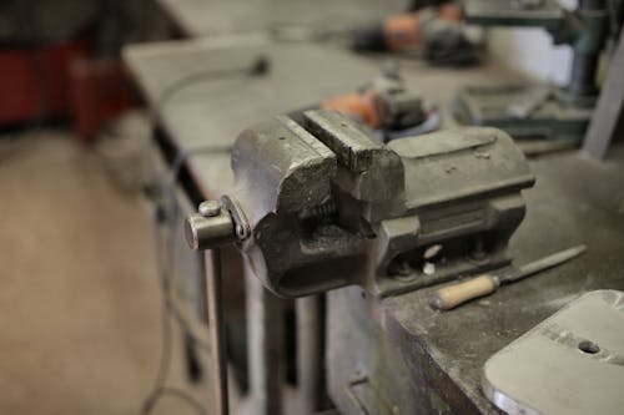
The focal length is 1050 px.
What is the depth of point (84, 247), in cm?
305.1
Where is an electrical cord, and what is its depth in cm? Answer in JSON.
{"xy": [212, 75], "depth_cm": 212.9}
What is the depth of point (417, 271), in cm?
135.8
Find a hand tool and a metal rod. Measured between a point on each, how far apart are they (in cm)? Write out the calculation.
Hand tool: at (496, 282), depth ≈ 135.1 cm
Metal rod: at (217, 333), depth ≈ 134.0 cm
Gap across the image ≈ 36.5 cm
Depth gap = 135.1 − 134.0 = 1.1 cm
Total distance = √(gap across the image² + depth gap²) = √(36.5² + 1.1²) = 36.5 cm
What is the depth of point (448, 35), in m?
2.18
